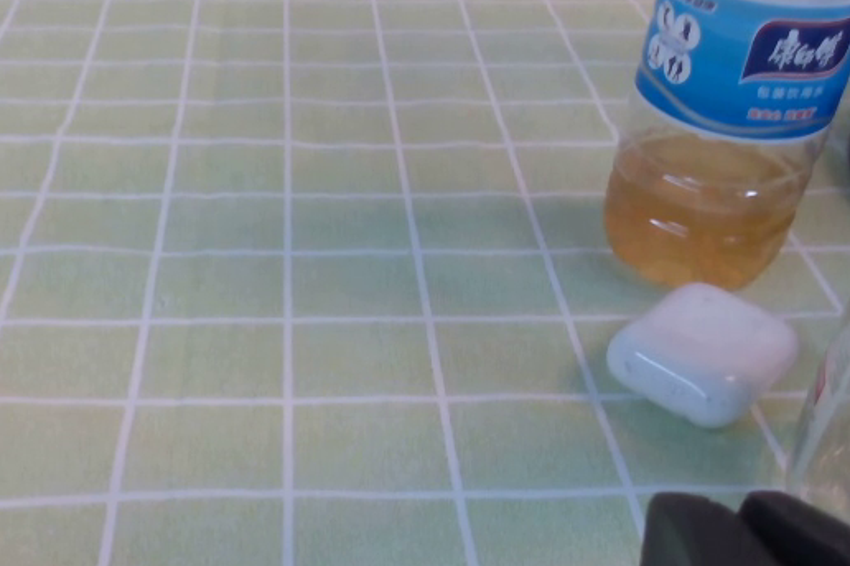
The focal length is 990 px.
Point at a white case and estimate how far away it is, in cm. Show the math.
Pixel: (702, 352)
Edges: (636, 320), (768, 386)
Size in pixels = √((768 − 636)² + (386 − 320)²) = 148 px
Physical size ≈ 4.3 cm
Distance from the camera = focal length × physical size ÷ size in pixels = 990 × 4.3 ÷ 148 = 28.8 cm
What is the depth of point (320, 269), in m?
0.361
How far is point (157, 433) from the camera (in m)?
0.297
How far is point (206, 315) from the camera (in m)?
0.339
